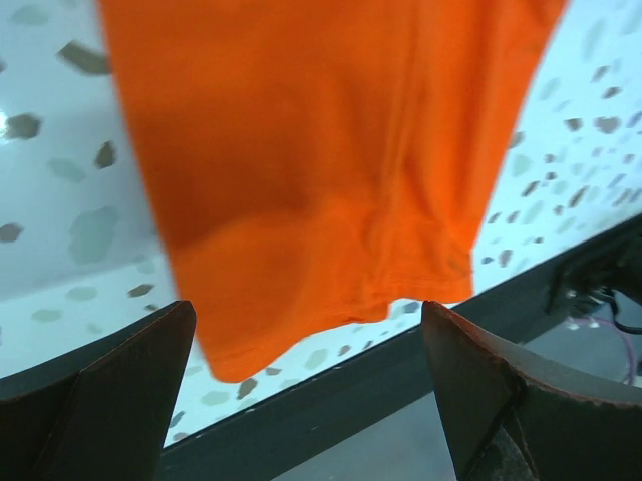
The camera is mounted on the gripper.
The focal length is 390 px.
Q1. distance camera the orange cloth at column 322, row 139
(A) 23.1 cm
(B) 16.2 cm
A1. B

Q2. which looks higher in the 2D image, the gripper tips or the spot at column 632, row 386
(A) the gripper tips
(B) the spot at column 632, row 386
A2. A

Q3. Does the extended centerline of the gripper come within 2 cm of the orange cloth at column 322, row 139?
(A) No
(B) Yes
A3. A

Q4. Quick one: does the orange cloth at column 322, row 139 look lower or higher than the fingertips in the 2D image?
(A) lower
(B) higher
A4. B

